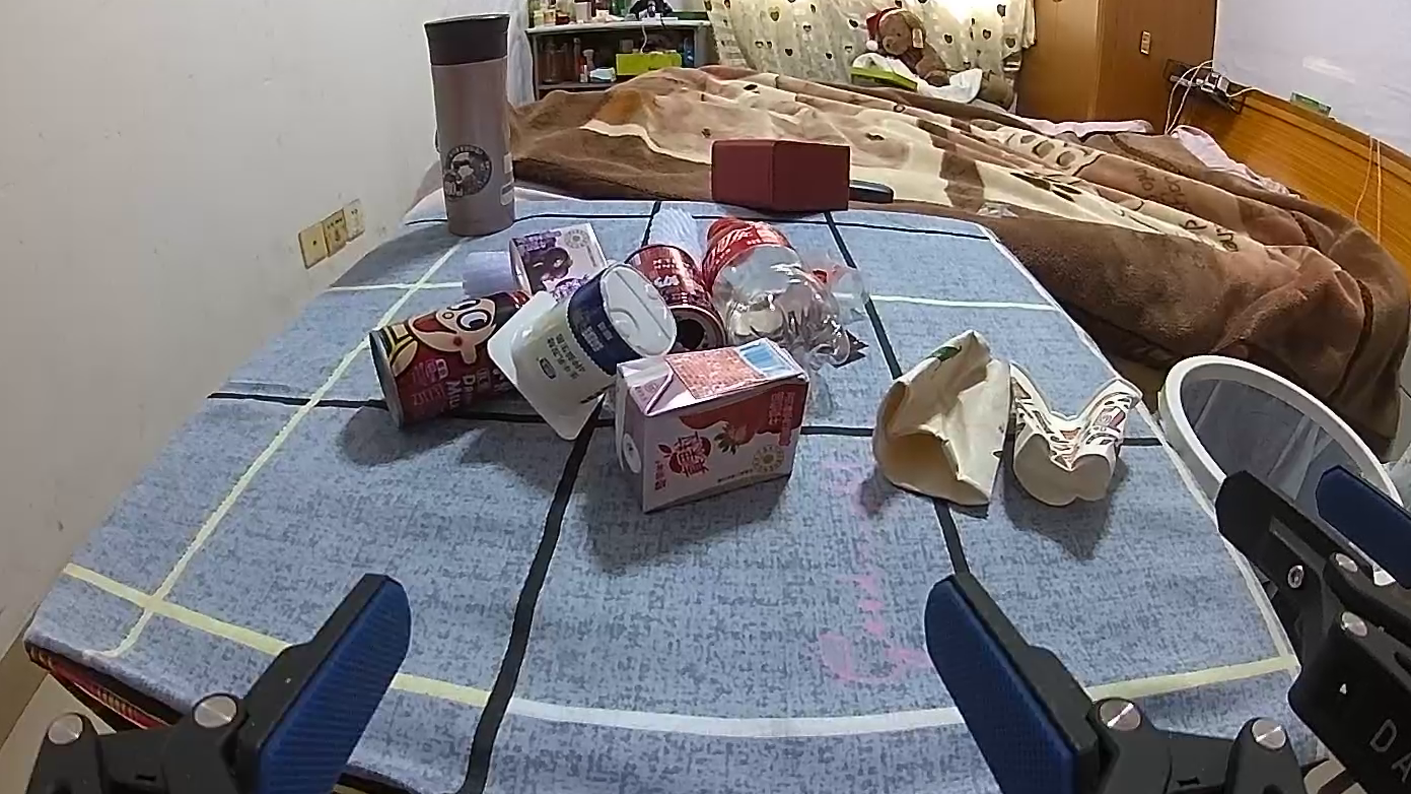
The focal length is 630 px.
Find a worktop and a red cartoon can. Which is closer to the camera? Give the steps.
Worktop: at (723, 613), depth ~ 20.7 cm
Red cartoon can: at (441, 360), depth ~ 28.0 cm
Comparison: 20.7 < 28.0
Closer to the camera: worktop
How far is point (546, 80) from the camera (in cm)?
234.2
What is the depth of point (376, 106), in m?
1.400
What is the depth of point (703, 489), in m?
0.254
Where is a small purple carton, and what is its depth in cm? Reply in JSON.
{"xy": [557, 257], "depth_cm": 34.6}
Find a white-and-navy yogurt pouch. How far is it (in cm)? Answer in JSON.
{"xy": [587, 340], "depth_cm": 25.8}
